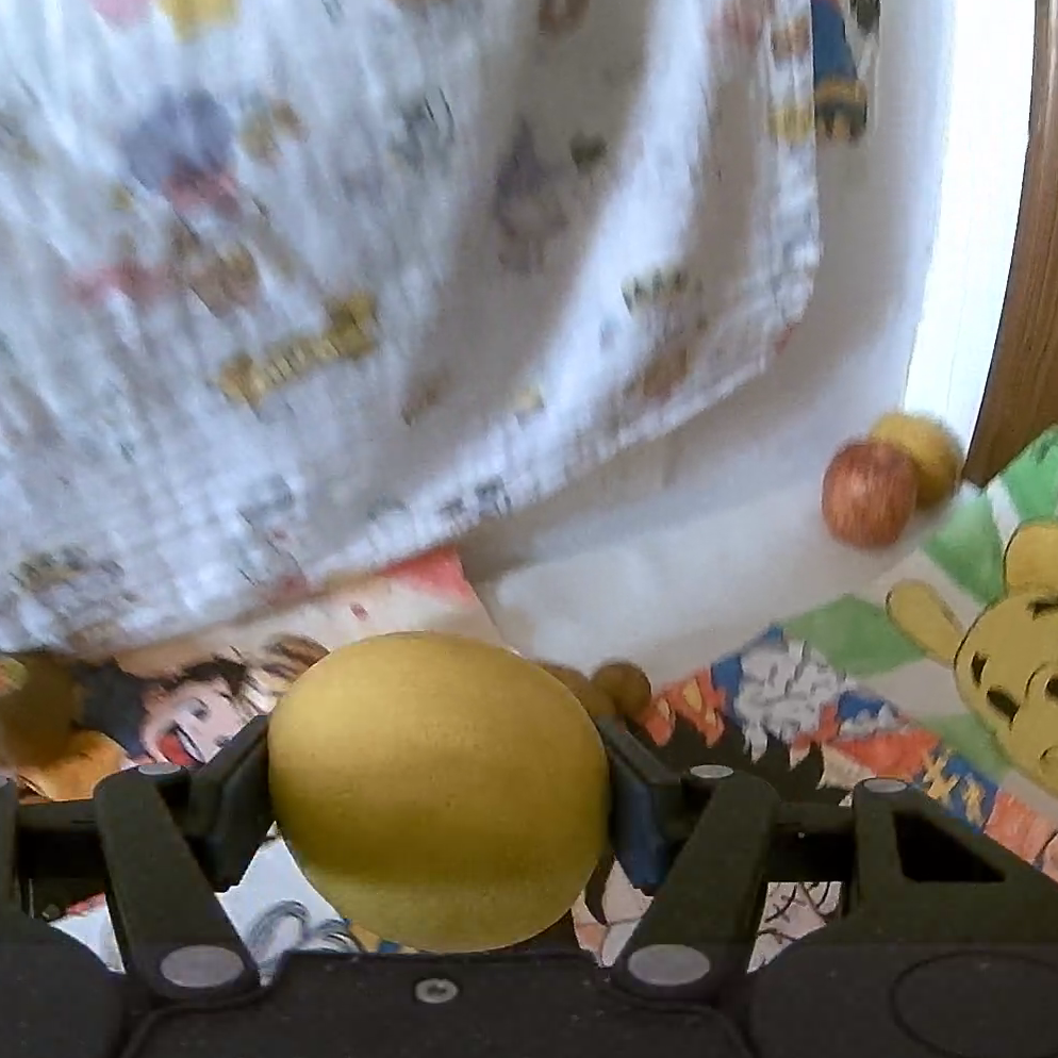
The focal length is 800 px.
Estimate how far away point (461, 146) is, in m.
0.280
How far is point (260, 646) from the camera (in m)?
0.399
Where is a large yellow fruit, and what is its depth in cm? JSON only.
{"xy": [439, 790], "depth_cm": 10.5}
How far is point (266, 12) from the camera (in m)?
0.228
